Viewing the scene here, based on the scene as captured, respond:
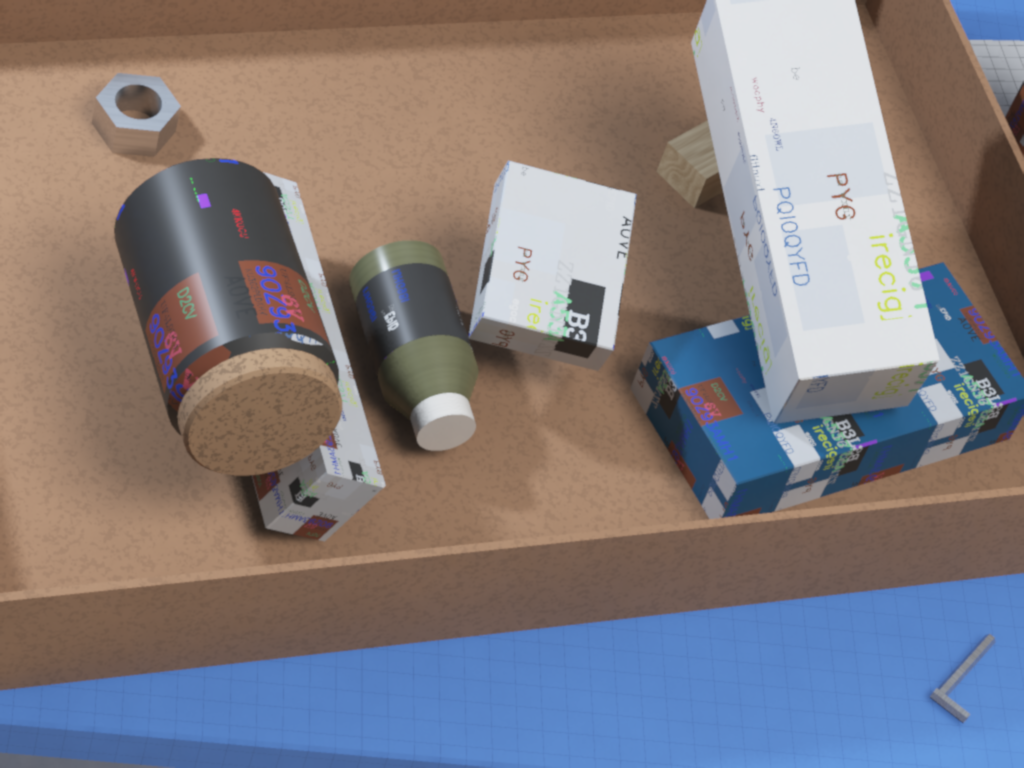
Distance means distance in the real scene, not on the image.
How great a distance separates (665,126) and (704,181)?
0.063 metres

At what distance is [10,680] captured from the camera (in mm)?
1402

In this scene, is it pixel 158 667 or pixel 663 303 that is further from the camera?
pixel 663 303

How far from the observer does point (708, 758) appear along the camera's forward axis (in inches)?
57.89

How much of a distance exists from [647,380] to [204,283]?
0.267m

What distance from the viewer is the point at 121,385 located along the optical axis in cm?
152.4

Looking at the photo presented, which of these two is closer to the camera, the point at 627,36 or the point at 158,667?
the point at 158,667

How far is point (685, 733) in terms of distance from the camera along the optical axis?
4.844 feet

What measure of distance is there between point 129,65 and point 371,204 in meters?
0.153

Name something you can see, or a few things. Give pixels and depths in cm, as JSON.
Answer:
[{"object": "jar", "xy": [228, 316], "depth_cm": 140.3}]

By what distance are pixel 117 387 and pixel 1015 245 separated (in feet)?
1.620

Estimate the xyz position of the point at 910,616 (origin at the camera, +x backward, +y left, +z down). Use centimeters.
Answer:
(-154.9, -20.0, 11.7)

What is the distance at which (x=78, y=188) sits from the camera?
1.595m

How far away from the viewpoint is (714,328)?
1.578 metres

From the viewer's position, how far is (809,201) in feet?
4.991

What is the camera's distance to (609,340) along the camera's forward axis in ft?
5.024

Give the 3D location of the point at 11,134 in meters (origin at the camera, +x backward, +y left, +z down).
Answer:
(-1.608, 0.261, -0.130)

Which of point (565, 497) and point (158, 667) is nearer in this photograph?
point (158, 667)
